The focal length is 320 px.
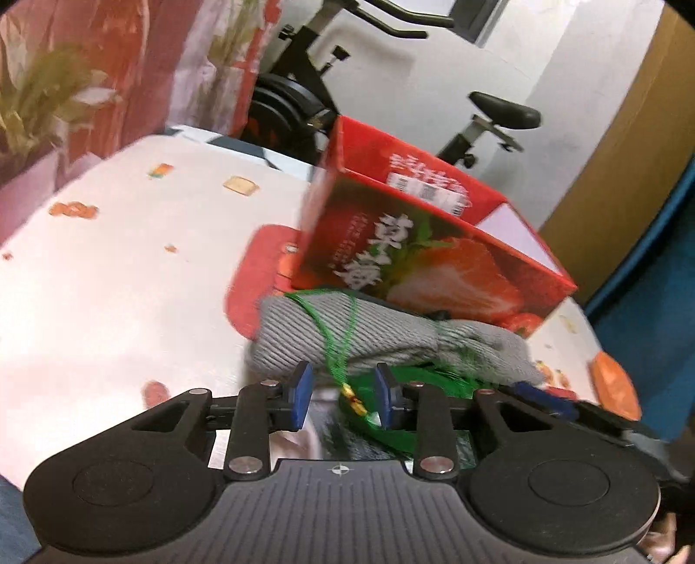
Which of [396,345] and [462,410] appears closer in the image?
[462,410]

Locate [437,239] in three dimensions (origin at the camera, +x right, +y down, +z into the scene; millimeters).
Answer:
(82, -47, 272)

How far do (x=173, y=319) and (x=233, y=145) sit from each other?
1.306 feet

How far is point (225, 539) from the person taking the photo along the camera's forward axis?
0.126 ft

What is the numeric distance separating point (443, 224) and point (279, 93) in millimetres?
826

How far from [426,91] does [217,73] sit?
2.762 ft

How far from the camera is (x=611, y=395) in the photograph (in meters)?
0.375

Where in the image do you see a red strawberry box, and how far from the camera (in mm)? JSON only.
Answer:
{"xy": [416, 256], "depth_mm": 286}

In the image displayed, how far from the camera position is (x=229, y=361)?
0.231m

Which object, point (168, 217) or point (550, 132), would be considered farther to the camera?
point (550, 132)

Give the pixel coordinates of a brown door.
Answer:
(608, 152)

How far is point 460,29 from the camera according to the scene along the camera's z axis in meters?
0.927

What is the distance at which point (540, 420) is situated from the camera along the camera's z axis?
0.239ft

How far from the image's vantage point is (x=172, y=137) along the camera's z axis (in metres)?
0.447

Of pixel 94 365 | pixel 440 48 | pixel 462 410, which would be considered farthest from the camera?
pixel 440 48

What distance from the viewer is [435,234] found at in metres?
0.270

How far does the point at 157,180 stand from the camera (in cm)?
34.9

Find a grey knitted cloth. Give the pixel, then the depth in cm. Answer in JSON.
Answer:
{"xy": [391, 335], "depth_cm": 21.9}

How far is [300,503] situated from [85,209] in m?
0.368

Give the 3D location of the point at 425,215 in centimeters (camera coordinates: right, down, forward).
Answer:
(6.9, -6.4, 25.7)

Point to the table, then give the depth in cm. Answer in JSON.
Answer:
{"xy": [108, 282], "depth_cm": 22.4}
